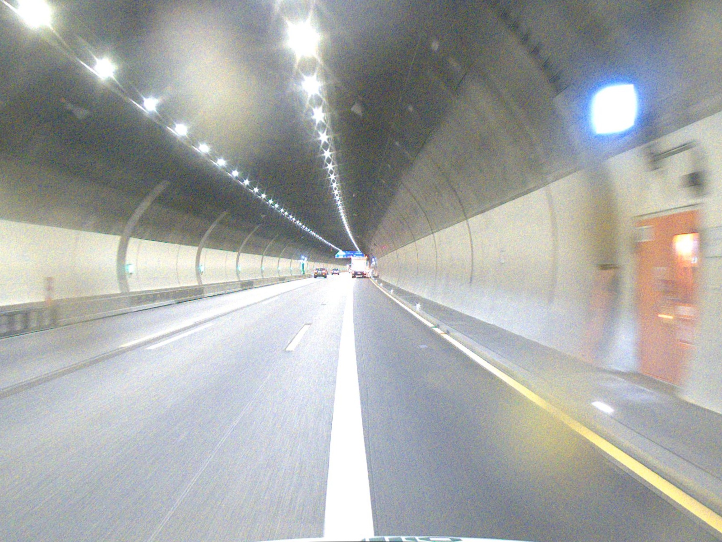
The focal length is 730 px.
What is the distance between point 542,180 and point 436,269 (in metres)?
19.7

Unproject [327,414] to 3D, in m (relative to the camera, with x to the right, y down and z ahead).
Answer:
(-0.35, 1.46, 7.76)

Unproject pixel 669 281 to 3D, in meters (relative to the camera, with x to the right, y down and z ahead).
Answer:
(3.89, 0.13, 9.14)

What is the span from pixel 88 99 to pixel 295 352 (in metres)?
15.6

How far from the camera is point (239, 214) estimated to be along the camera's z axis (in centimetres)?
6622

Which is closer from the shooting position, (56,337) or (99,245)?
(56,337)

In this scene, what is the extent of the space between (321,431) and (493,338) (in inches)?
349

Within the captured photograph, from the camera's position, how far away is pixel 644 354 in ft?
33.0

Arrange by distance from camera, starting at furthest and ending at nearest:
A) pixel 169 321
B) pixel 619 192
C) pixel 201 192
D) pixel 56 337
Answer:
pixel 201 192 > pixel 169 321 > pixel 56 337 > pixel 619 192

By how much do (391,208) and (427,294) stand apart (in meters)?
11.2

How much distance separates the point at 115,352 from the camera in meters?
13.3

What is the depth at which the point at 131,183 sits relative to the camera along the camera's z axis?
1416 inches

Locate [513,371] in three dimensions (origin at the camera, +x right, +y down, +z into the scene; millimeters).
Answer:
(2310, 1459, 11041)

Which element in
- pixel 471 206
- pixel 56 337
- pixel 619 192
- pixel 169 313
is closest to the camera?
pixel 619 192

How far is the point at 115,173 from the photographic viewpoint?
33.2m

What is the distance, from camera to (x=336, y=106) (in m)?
27.6

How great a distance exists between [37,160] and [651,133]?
2277 centimetres

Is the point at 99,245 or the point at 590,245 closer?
the point at 590,245

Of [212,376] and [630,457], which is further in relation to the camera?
[212,376]

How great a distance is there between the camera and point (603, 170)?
10968 millimetres

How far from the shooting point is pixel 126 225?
3999 centimetres

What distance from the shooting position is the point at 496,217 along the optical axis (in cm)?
1974

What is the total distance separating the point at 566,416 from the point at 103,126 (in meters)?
24.2
